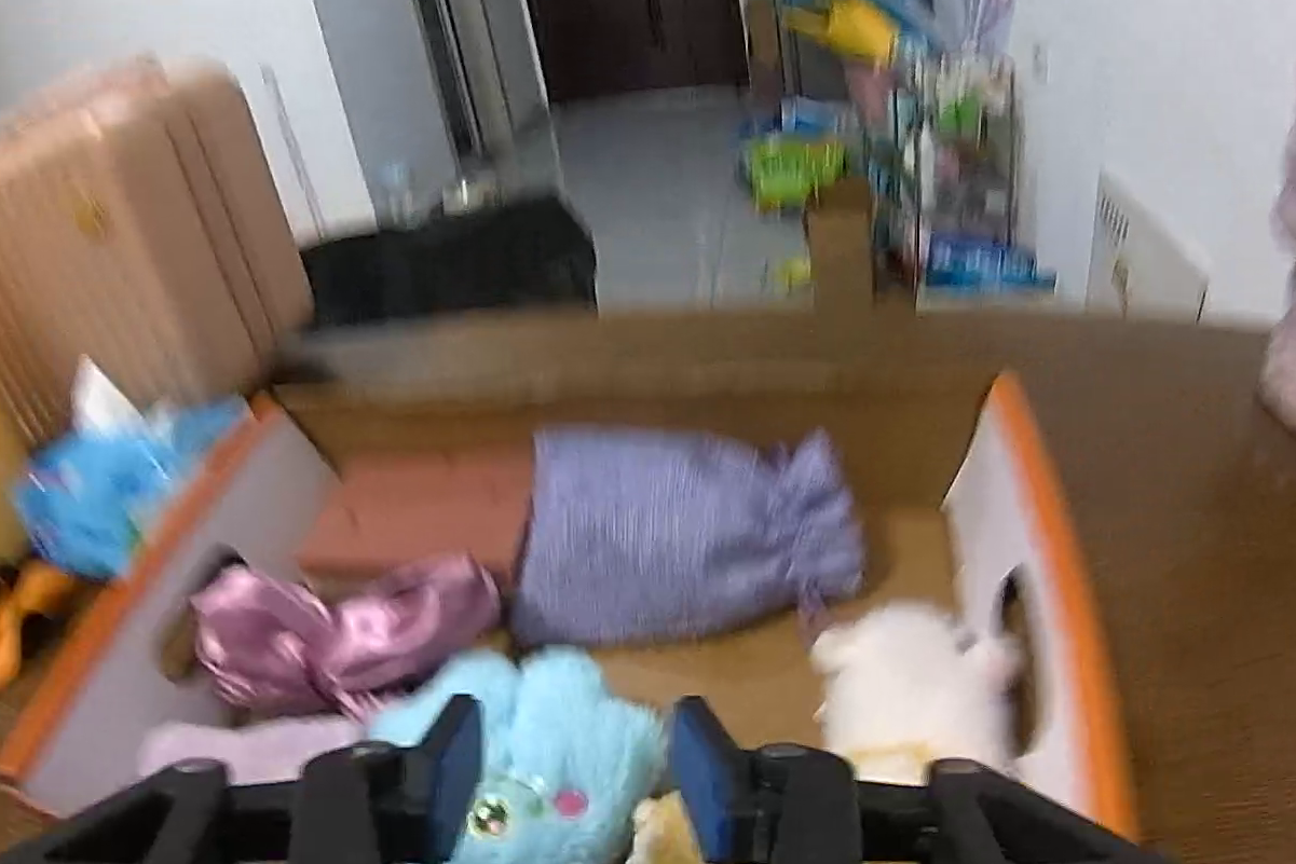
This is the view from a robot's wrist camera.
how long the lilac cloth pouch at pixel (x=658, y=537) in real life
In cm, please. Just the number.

12.8

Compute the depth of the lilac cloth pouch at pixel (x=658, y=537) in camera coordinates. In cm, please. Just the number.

29.6

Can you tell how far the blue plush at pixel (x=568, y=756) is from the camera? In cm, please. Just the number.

23.1

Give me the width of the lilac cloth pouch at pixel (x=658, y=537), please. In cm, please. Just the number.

8.2

